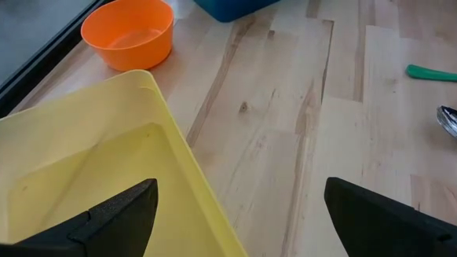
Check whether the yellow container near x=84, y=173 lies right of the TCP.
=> no
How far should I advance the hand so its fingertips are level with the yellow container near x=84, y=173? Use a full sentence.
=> The forward offset of the yellow container near x=84, y=173 from the gripper's fingertips along the gripper's pointing direction is 13.6 centimetres.
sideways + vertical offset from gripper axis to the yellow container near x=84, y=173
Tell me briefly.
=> You'd move 14.8 centimetres left and 6.1 centimetres down.
